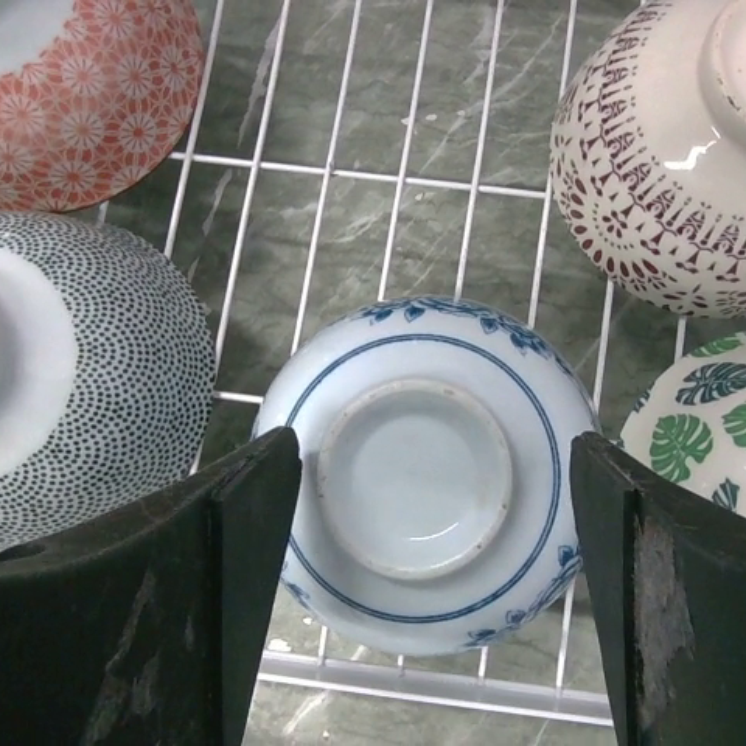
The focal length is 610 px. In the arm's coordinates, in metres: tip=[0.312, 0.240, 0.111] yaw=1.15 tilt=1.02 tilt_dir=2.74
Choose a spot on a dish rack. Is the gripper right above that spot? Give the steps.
Dish rack: pixel (426, 683)
Where the gripper would land: (445, 437)
Offset right in the picture ≈ -0.014 m
Offset up in the picture ≈ -0.094 m
Picture right, in the arm's axes = (cos(yaw), sin(yaw)) = (cos(1.15), sin(1.15)) = (0.408, 0.913)
Picture up, in the arm's axes = (-sin(yaw), cos(yaw)) = (-0.913, 0.408)
Move = offset right * picture right + offset up * picture up = -0.014 * (0.408, 0.913) + (-0.094) * (-0.913, 0.408) = (0.080, -0.051) m
New position = tip + move = (0.312, 0.240) + (0.080, -0.051) = (0.392, 0.189) m
Length of the move = sqrt(0.080^2 + (-0.051)^2) = 0.095 m
Lined up (within 0.02 m)? 0.095 >= 0.02, so no
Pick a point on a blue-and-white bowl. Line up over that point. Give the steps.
Blue-and-white bowl: pixel (434, 412)
Where the gripper would land: (445, 437)
Offset right in the picture ≈ -0.002 m
Offset up in the picture ≈ 0.006 m
Picture right, in the arm's axes = (cos(yaw), sin(yaw)) = (cos(1.15), sin(1.15)) = (0.408, 0.913)
Picture up, in the arm's axes = (-sin(yaw), cos(yaw)) = (-0.913, 0.408)
Move = offset right * picture right + offset up * picture up = -0.002 * (0.408, 0.913) + 0.006 * (-0.913, 0.408) = (-0.006, 0.001) m
New position = tip + move = (0.312, 0.240) + (-0.006, 0.001) = (0.306, 0.241) m
Length of the move = sqrt((-0.006)^2 + 0.001^2) = 0.006 m
Lined up to begin with (within 0.02 m)? 0.006 < 0.02, so yes
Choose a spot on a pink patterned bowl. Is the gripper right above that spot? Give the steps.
Pink patterned bowl: pixel (75, 92)
Where the gripper would land: (445, 437)
Offset right in the picture ≈ -0.115 m
Offset up in the picture ≈ 0.105 m
Picture right, in the arm's axes = (cos(yaw), sin(yaw)) = (cos(1.15), sin(1.15)) = (0.408, 0.913)
Picture up, in the arm's axes = (-sin(yaw), cos(yaw)) = (-0.913, 0.408)
Move = offset right * picture right + offset up * picture up = -0.115 * (0.408, 0.913) + 0.105 * (-0.913, 0.408) = (-0.143, -0.062) m
New position = tip + move = (0.312, 0.240) + (-0.143, -0.062) = (0.169, 0.178) m
Length of the move = sqrt((-0.143)^2 + (-0.062)^2) = 0.156 m
Lined up (within 0.02 m)? 0.156 >= 0.02, so no
